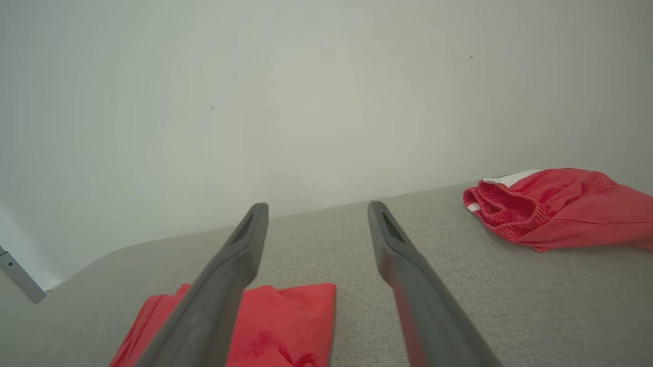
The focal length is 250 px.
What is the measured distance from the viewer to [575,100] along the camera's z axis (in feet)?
1.58

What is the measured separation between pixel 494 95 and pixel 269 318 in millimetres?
587

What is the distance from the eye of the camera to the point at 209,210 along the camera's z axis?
710mm

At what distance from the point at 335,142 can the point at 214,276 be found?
54.2 cm

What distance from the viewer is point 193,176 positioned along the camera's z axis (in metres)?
0.67

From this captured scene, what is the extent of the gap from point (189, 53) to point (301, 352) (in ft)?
2.12

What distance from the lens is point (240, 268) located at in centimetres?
8.2

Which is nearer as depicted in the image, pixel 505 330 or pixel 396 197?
pixel 505 330

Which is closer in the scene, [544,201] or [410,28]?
[544,201]

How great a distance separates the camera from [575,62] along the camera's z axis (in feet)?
1.51

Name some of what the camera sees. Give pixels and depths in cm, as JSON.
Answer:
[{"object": "garment", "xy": [275, 326], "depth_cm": 20.7}]

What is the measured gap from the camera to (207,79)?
0.57m

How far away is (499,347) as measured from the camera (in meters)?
0.18

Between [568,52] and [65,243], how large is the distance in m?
1.55

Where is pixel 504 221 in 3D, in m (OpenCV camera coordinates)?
(0.202, 0.023, 0.277)

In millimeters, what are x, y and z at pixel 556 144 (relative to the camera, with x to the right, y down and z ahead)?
(498, -124, 520)

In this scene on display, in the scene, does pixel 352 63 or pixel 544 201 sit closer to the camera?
pixel 544 201

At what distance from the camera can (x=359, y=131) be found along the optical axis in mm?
570
